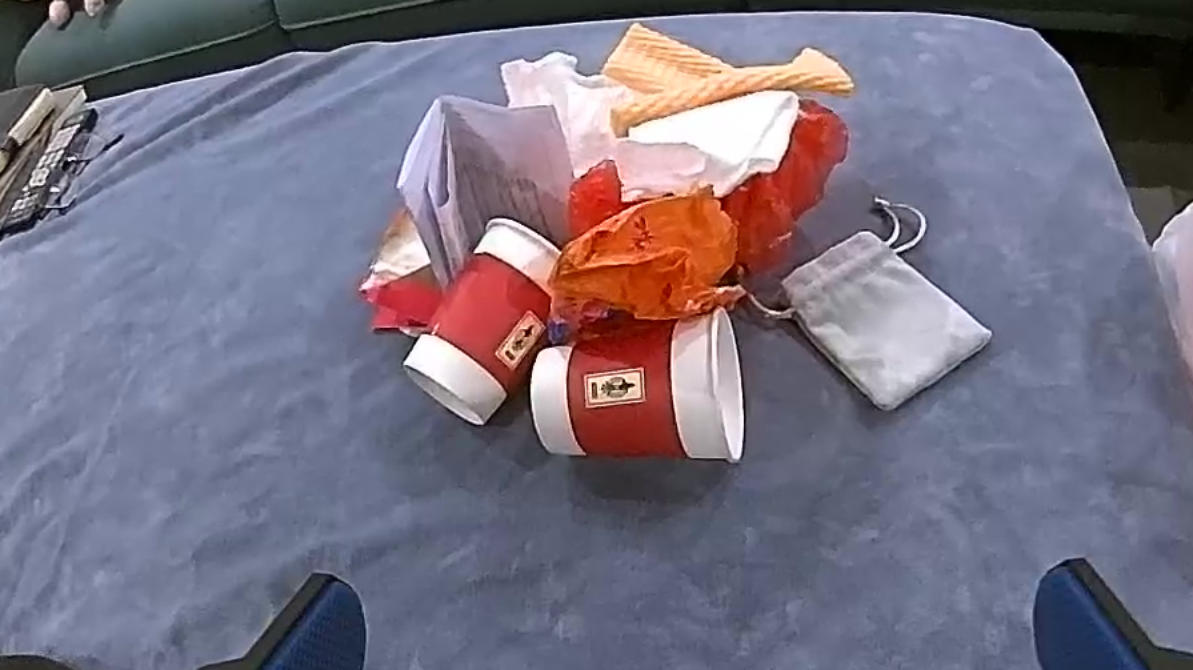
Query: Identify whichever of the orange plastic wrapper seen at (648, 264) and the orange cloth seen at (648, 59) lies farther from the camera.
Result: orange cloth
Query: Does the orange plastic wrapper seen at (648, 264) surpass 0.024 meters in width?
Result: yes
